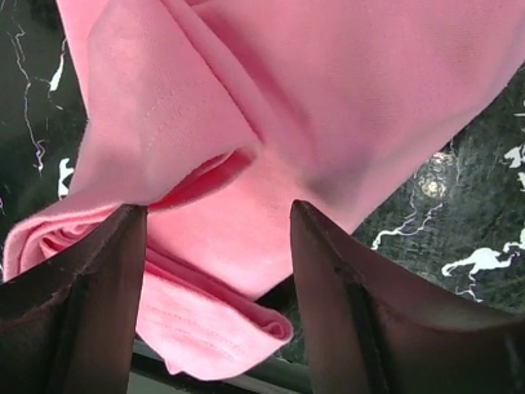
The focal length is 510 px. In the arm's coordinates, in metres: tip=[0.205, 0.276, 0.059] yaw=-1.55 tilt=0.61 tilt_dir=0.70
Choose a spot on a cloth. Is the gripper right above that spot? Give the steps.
Cloth: pixel (293, 7)
Going straight down, the gripper lands at: (240, 186)
Error right in the image ≈ 0.013 m
Error up in the image ≈ 0.057 m
Image right, in the arm's axes = (cos(yaw), sin(yaw)) = (cos(-1.55), sin(-1.55)) = (0.021, -1.000)
Image up, in the arm's axes = (-sin(yaw), cos(yaw)) = (1.000, 0.021)
Move = error right × image right + error up × image up = 0.013 × (0.021, -1.000) + 0.057 × (1.000, 0.021) = (0.057, -0.012) m
New position = tip + move = (0.205, 0.276) + (0.057, -0.012) = (0.262, 0.264) m
Distance to move = √(0.057² + (-0.012)²) = 0.058 m
Lined up (within 0.02 m)? 0.058 ≥ 0.02, so no
